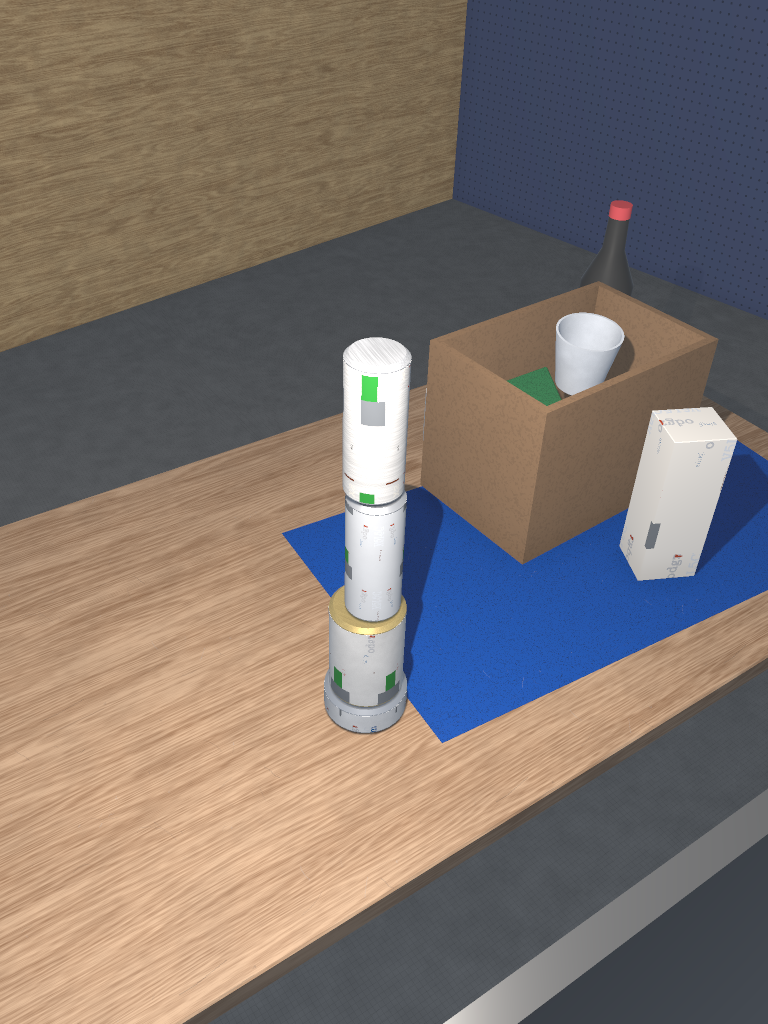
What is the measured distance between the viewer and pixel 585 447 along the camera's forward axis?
3.647 feet

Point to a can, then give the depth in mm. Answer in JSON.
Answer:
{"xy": [365, 654], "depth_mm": 884}

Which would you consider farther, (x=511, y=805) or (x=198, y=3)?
(x=198, y=3)

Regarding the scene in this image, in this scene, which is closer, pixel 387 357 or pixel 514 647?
pixel 387 357

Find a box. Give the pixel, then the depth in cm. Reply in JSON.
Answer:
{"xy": [676, 491], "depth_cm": 106.4}

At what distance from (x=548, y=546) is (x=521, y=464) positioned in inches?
5.46

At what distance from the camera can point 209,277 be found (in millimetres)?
3747

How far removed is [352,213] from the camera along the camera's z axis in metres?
4.13

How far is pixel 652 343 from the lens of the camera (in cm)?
124.5

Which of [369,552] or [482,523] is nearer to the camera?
[369,552]

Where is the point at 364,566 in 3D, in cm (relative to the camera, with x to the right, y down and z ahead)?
(-1.7, 4.8, 82.9)

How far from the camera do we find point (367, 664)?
0.89m

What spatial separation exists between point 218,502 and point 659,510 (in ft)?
1.83

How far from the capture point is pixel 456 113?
4.29 m

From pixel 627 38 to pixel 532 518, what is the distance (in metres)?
3.13

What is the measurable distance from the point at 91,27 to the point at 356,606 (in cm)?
279.1

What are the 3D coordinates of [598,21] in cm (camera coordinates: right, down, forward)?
(82.4, -188.5, 362.7)

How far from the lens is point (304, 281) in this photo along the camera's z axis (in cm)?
378.0

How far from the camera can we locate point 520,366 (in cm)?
126.8
